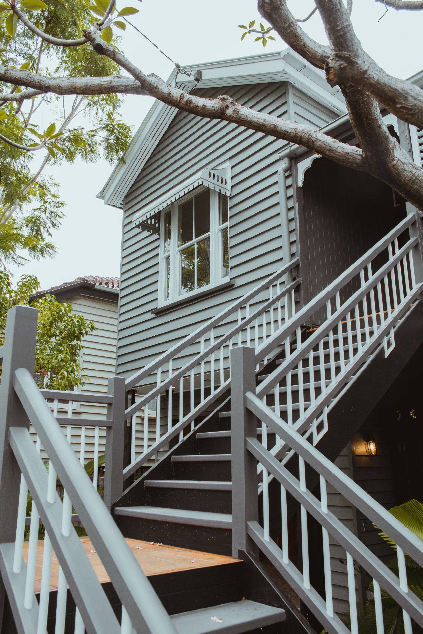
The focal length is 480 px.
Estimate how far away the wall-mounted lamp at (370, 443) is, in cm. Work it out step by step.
Edge pixels: (366, 431), (373, 455)
True span ≈ 30.4 cm
Span in pixels = √((373 - 366)² + (455 - 431)²) = 25 px
Depth = focal length × true span / span in pixels = 480 × 30.4 / 25 = 583.7 cm
